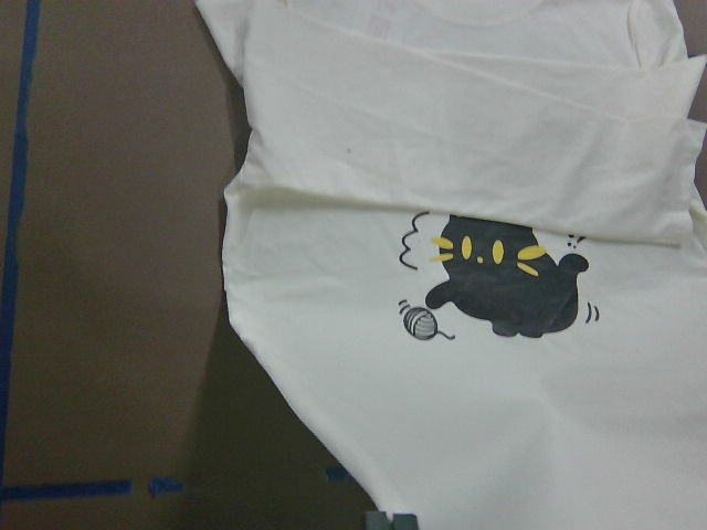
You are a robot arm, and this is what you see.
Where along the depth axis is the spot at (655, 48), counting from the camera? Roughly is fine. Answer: approx. 54cm
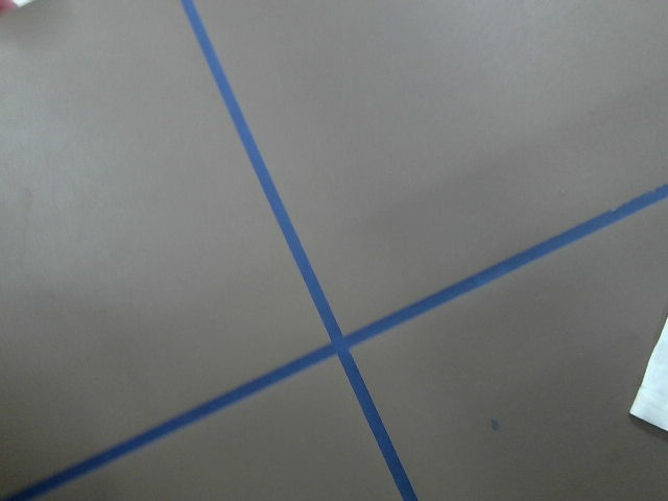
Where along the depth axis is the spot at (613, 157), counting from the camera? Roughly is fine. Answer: approx. 38cm
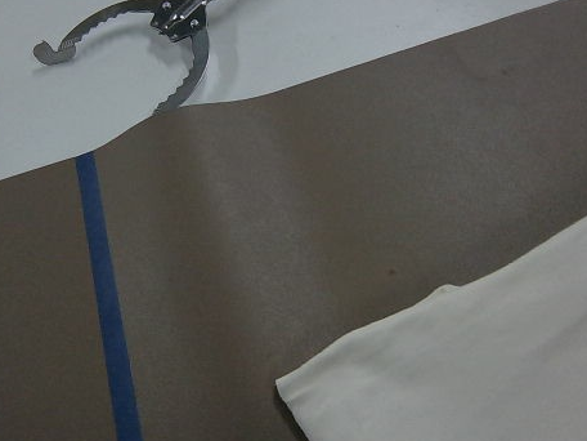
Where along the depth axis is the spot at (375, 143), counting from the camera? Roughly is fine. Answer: approx. 29cm
